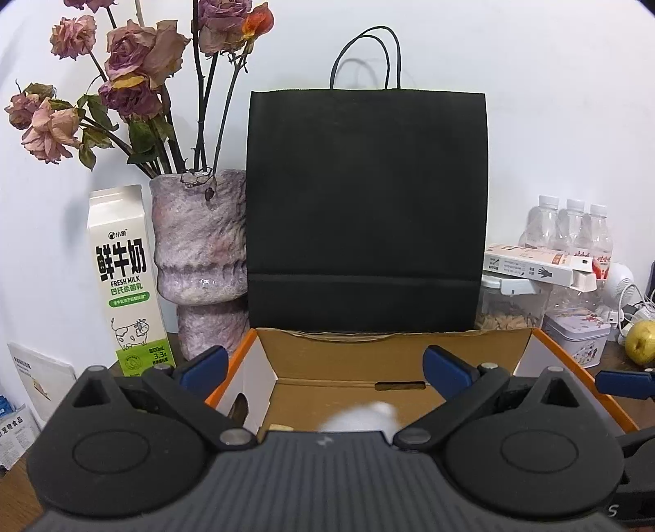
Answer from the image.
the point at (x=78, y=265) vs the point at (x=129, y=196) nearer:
the point at (x=129, y=196)
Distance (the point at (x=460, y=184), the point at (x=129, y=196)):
36.6 cm
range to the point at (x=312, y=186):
29.8 cm
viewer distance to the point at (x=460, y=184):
27.7 cm
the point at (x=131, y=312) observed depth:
30.0 cm
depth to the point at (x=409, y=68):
34.9 cm
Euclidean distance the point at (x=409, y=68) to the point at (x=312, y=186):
24.5 cm
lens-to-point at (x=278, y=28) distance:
34.1 cm
